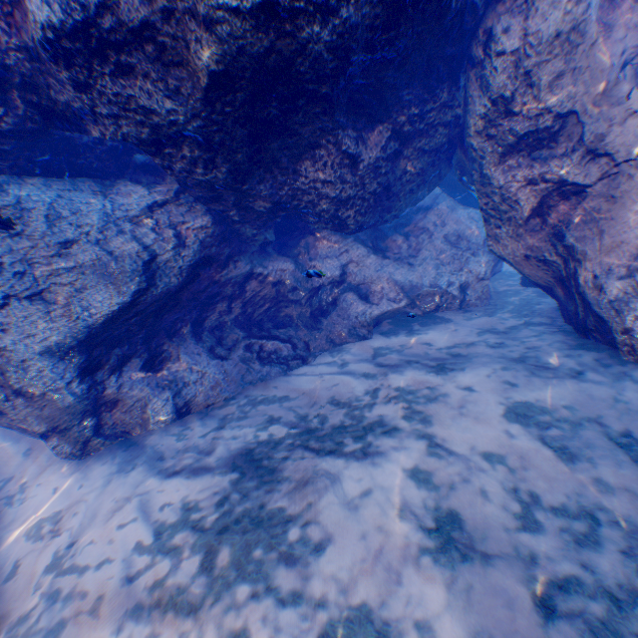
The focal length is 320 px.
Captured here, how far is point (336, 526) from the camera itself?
8.20 ft

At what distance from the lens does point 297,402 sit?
4391 mm

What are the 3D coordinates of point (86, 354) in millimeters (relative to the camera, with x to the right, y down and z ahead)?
(-3130, 476, 4289)

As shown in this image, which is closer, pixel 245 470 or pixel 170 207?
pixel 245 470

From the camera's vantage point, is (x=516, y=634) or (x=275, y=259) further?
(x=275, y=259)

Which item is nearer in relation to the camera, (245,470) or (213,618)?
(213,618)

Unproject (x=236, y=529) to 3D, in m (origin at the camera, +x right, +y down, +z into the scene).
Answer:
(-0.69, 1.78, 2.69)

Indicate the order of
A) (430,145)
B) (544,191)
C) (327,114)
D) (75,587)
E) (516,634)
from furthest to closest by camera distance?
(430,145)
(544,191)
(327,114)
(75,587)
(516,634)

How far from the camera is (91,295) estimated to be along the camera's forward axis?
4.09 metres

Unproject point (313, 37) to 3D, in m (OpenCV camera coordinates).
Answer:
(-0.05, -2.59, 2.93)

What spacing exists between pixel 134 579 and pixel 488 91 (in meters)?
6.26

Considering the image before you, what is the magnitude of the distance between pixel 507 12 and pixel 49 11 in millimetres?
4617

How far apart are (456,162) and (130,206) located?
5.40 metres

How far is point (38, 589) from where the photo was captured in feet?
9.36

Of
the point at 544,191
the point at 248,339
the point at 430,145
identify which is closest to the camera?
the point at 544,191

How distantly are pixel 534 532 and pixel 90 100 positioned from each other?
5.40 m

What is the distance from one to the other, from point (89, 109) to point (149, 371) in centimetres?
334

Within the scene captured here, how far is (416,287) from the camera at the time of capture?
645cm

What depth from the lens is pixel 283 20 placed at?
9.14ft

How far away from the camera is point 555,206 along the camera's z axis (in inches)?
170

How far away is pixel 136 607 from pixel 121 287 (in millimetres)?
3455

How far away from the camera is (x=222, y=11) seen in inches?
105

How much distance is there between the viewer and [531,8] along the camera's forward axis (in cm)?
351
